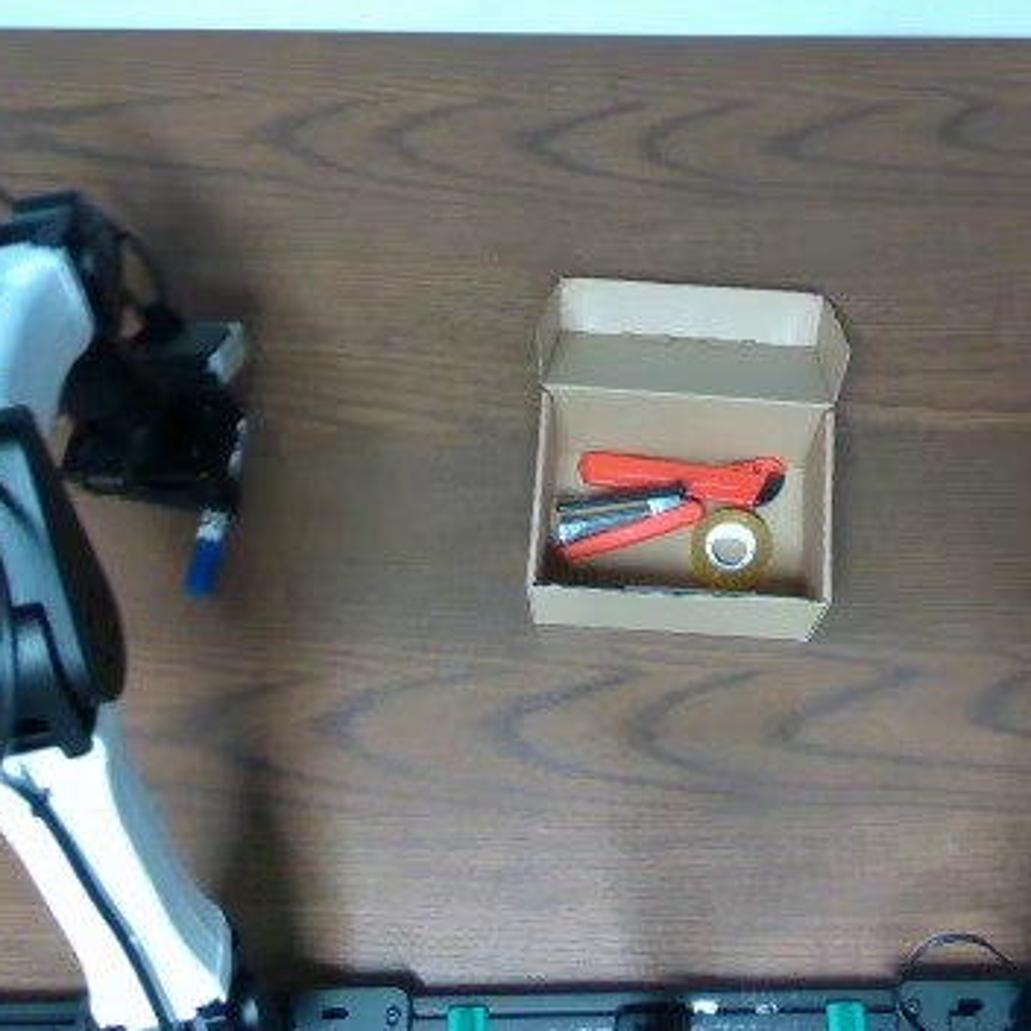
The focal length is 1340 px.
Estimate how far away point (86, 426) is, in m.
0.80
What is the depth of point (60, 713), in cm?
53.4
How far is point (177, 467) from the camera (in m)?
0.83
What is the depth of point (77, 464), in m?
0.84
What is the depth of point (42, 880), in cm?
59.1
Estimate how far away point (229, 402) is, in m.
0.84
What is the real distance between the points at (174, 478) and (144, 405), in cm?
5.3
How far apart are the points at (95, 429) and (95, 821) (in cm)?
29.8
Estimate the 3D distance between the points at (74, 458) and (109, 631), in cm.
31.9
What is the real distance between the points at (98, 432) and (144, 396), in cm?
3.6
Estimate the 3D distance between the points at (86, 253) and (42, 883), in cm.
31.9
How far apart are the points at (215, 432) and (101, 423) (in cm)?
7.4
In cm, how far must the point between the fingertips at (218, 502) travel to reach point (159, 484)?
8.2
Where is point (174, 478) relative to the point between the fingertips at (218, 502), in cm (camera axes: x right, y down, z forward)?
0.5, -1.3, -10.6
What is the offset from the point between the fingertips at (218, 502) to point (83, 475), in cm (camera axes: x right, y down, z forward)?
-5.8, -1.6, -9.0
